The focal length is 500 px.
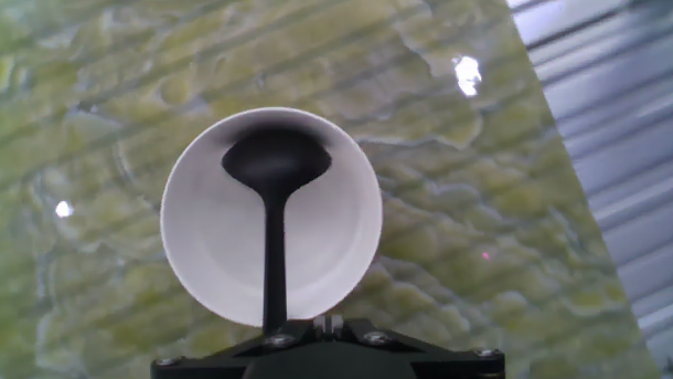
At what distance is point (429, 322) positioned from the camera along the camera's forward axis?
19.60 inches

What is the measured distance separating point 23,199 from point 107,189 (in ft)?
0.269

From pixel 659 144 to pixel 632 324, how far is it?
0.182 meters

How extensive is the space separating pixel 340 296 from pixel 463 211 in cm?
16.4

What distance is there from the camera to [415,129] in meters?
0.495

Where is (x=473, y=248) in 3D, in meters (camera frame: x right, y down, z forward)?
(0.137, 0.058, 0.497)

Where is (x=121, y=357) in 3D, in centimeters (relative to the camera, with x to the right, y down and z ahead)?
(-21.1, 16.5, 49.5)

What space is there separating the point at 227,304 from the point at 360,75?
0.250 m

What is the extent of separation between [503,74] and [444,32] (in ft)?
0.237

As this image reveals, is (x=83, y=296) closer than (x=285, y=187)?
No

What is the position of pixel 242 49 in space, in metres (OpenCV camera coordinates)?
(-0.093, -0.138, 0.492)

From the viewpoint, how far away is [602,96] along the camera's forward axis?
49.8 cm

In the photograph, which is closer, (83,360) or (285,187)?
(285,187)

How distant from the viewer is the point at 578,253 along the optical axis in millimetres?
499

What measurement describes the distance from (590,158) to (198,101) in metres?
0.394

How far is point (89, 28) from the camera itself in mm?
490

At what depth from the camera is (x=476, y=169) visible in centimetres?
49.6

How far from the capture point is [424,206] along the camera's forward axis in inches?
19.53

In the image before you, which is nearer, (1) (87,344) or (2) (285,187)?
(2) (285,187)

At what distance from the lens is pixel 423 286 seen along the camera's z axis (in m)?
0.497

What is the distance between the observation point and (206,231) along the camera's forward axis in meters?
0.457
